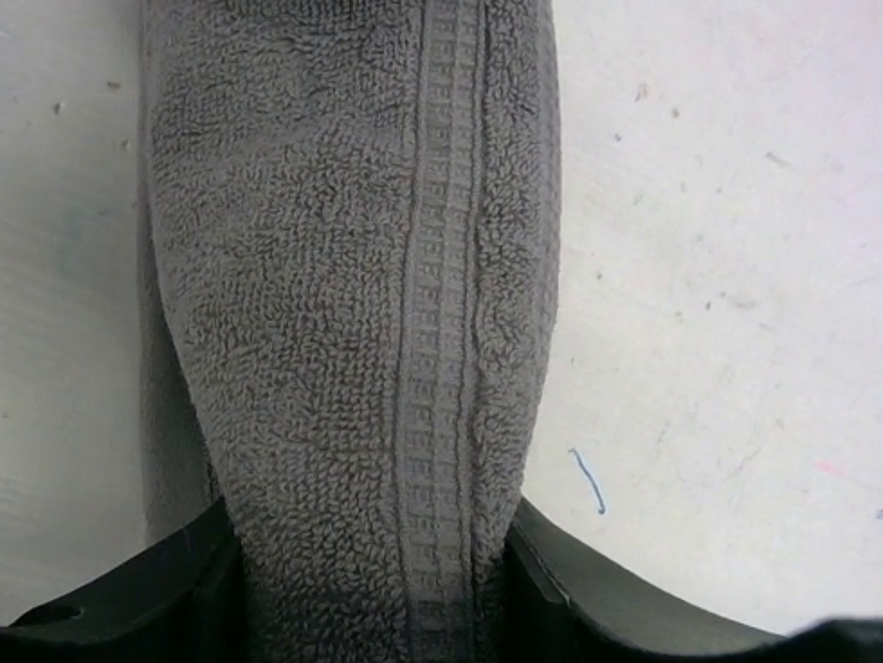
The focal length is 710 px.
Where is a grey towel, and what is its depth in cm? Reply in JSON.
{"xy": [352, 110], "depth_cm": 11.0}
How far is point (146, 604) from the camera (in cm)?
7.9
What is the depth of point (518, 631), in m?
0.10
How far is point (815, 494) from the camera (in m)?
0.26
